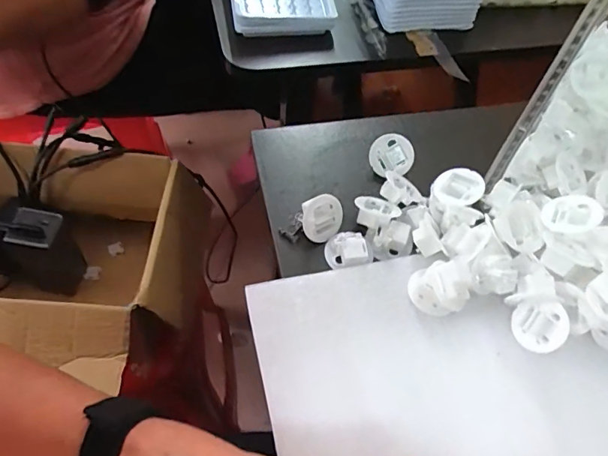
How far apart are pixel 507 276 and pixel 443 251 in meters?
0.043

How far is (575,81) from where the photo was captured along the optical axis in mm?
312

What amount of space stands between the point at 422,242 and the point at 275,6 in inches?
11.43

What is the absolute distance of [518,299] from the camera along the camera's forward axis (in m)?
0.291

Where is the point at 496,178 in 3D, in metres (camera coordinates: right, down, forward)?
(0.131, -0.033, 0.322)

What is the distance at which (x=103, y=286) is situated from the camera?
25.60 inches

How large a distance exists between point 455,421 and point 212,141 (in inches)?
48.57

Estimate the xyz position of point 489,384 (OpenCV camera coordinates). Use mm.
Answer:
(107, 91, 275)

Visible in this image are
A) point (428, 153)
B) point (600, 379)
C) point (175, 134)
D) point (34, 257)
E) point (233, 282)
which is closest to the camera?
point (600, 379)

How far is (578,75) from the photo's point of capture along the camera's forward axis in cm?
31.1

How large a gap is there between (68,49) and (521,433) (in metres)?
0.629

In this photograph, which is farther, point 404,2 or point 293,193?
point 404,2

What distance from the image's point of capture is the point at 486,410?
0.873 feet

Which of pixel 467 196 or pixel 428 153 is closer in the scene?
pixel 467 196

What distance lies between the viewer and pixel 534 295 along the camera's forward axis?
28.1 cm

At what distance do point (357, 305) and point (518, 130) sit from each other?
149 mm

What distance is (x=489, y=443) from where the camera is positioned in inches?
10.11

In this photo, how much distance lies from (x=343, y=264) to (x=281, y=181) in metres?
0.088

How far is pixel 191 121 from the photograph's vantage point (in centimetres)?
129.7

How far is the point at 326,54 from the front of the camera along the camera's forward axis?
469 mm

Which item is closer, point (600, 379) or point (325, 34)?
point (600, 379)

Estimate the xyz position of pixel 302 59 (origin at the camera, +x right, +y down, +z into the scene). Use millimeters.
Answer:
(-2, -165, 463)

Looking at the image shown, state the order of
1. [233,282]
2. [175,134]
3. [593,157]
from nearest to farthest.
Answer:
1. [593,157]
2. [233,282]
3. [175,134]
